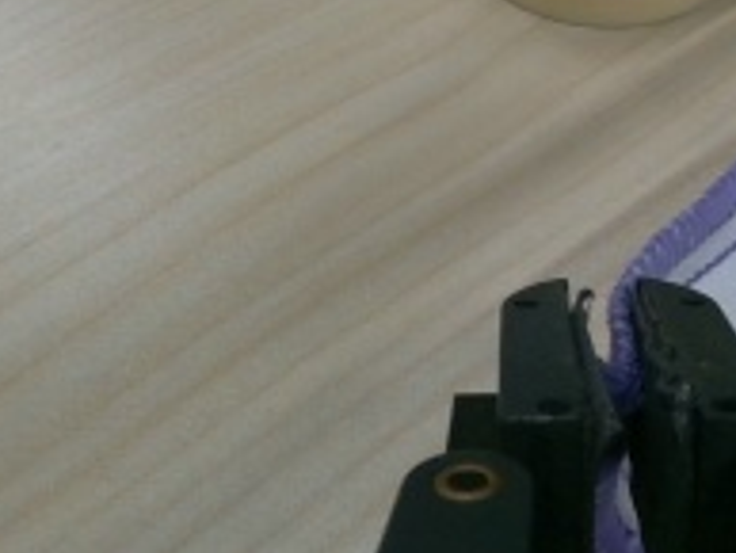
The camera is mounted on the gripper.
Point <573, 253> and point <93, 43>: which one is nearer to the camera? It looks like point <573, 253> is nearer.
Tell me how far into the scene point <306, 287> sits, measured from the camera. About 15.3 cm from the camera.
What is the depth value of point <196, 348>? Maybe 15.0 cm.
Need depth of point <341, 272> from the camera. Somewhere near 15.4 cm.
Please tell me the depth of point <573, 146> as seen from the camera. Somewhere near 16.3 cm.
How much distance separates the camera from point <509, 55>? Roughly 17.9 cm.
